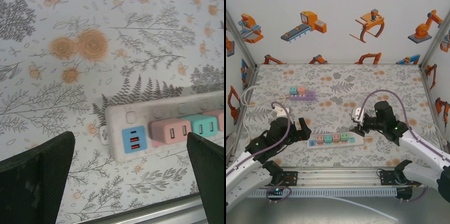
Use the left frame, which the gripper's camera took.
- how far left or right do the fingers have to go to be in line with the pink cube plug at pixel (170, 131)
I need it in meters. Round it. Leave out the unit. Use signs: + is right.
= +0.05
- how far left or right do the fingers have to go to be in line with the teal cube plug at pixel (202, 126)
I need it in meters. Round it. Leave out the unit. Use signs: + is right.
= +0.09
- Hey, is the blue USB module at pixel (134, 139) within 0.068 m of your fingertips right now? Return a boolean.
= False
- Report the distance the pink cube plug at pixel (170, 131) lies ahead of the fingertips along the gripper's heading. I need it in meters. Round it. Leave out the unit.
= 0.04
